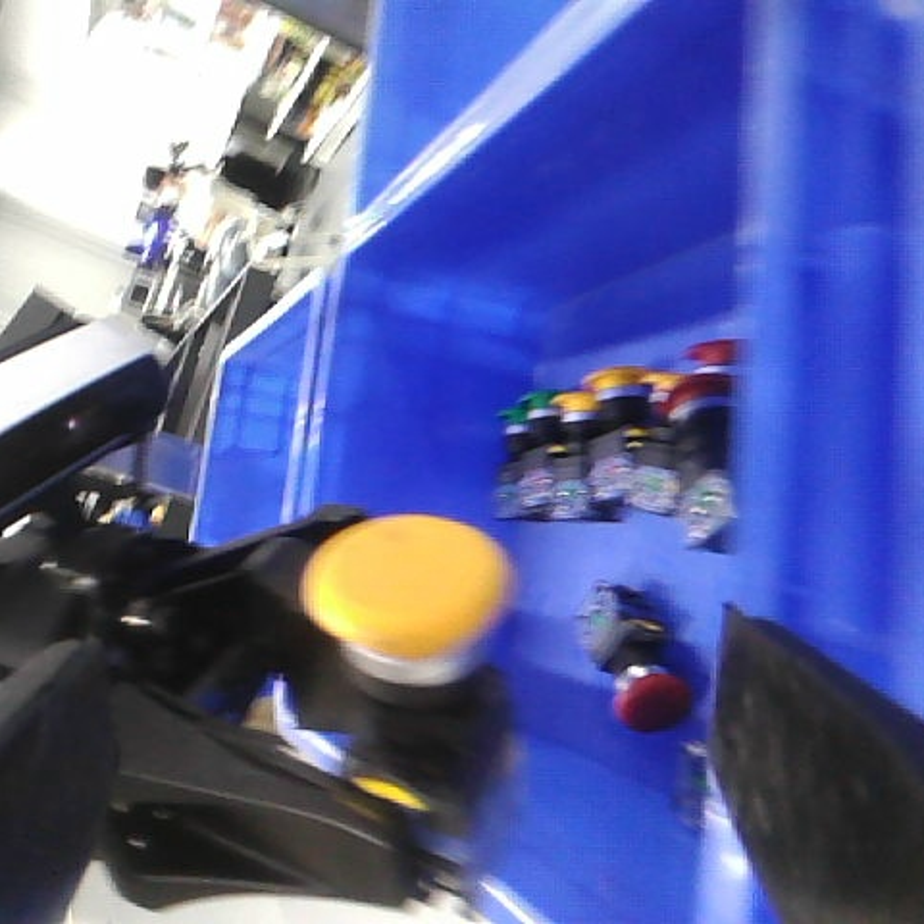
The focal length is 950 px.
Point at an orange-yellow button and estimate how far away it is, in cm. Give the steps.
Location: (412, 586)
Edge pixels: (303, 586), (509, 586)
Size in the image = 509 - 303 = 206 px
Physical size ≈ 4.0 cm
Distance = focal length * physical size / size in the image = 950 * 4.0 / 206 = 18.4 cm
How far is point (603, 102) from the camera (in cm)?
39.2
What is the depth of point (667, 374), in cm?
49.1
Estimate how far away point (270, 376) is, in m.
1.02
